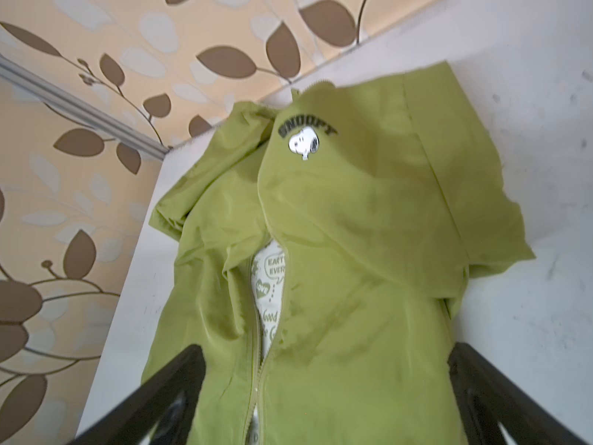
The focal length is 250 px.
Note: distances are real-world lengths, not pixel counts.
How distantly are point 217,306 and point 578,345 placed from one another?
0.40m

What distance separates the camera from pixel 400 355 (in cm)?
21.6

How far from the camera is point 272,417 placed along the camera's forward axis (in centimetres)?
28.1

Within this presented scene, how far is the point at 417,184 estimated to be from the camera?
205mm

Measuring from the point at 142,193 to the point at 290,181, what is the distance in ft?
2.35

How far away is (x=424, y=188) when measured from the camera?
0.20 meters

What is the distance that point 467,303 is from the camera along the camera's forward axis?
0.21m

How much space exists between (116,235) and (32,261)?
0.513ft

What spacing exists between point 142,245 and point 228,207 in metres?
0.43

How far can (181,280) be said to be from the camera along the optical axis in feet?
1.49

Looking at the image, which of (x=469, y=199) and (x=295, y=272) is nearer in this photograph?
(x=469, y=199)

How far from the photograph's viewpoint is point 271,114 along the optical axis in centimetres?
43.2

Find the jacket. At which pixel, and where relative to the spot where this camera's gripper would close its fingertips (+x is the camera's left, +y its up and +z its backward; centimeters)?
[367, 231], offset (-5.5, 4.1, -12.8)

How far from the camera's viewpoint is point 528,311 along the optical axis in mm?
180

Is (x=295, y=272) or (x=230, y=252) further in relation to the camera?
(x=230, y=252)

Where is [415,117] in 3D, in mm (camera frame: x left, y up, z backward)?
(-113, 93, -221)

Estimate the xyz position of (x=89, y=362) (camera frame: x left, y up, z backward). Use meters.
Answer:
(0.493, -0.315, -0.680)

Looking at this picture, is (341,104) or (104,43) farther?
(104,43)
